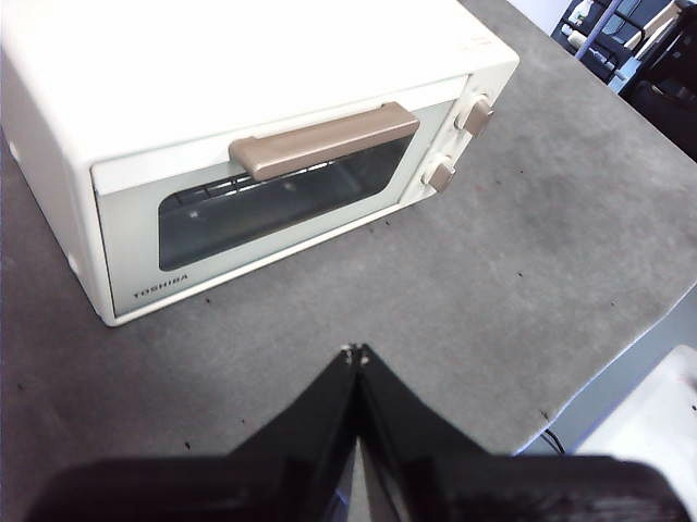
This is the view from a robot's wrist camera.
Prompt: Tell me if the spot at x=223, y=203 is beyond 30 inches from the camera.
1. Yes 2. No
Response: 2. No

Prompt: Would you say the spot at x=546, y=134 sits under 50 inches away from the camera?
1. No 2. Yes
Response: 2. Yes

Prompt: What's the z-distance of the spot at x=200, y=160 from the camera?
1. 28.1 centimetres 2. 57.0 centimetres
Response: 1. 28.1 centimetres

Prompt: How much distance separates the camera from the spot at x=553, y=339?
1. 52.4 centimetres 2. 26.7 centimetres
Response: 1. 52.4 centimetres

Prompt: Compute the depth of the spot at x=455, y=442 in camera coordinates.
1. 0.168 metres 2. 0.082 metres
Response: 2. 0.082 metres

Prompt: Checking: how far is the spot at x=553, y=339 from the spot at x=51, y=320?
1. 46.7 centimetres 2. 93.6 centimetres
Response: 1. 46.7 centimetres

